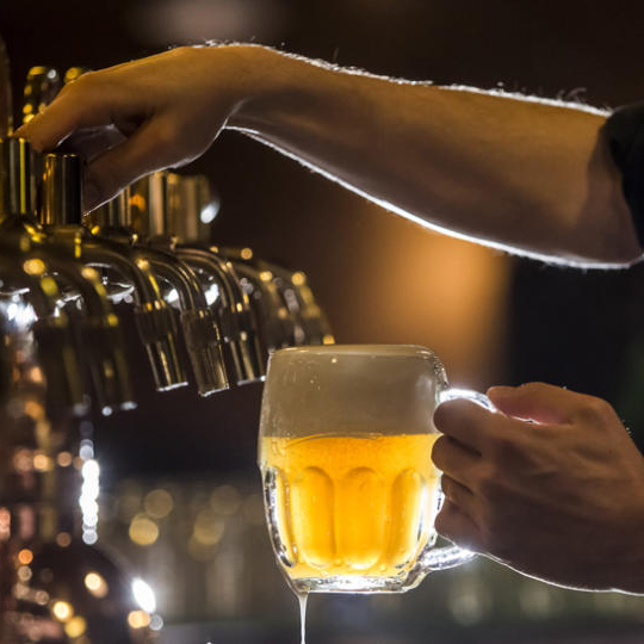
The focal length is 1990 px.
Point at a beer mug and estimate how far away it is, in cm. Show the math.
Location: (355, 466)
Opposite edges: (351, 345), (358, 590)
Size in the image = sqrt((358 - 351)^2 + (590 - 345)^2) = 245 px
True size: about 14.0 cm
Distance from the camera = focal length * true size / size in the image = 1990 * 14.0 / 245 = 113.7 cm
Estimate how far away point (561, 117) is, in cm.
150.4
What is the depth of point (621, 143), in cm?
147.7
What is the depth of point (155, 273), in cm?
97.9
